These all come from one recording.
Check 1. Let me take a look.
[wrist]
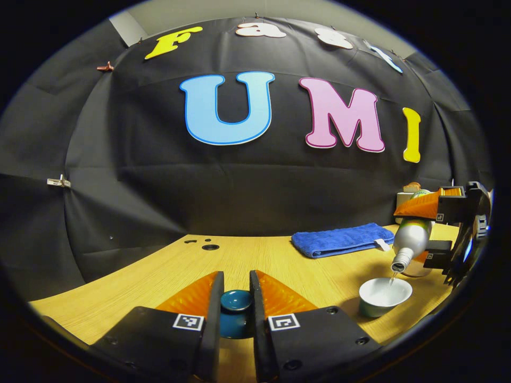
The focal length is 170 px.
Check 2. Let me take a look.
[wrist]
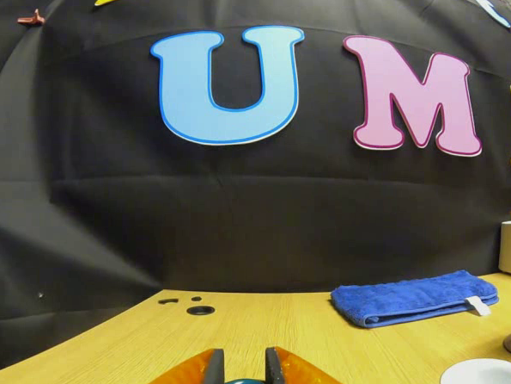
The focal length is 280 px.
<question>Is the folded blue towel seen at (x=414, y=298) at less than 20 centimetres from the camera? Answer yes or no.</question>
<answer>No.</answer>
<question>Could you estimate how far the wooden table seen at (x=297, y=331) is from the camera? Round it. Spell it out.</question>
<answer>Thirty-seven centimetres.</answer>
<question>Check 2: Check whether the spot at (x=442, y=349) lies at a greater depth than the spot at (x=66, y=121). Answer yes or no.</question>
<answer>No.</answer>
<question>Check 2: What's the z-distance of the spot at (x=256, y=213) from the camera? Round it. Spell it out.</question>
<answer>Fifty-eight centimetres.</answer>
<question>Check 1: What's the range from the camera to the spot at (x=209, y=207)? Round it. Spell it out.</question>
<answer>Sixty centimetres.</answer>
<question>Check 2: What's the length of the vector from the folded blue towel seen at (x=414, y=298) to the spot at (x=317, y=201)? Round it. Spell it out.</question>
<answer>Thirty centimetres.</answer>
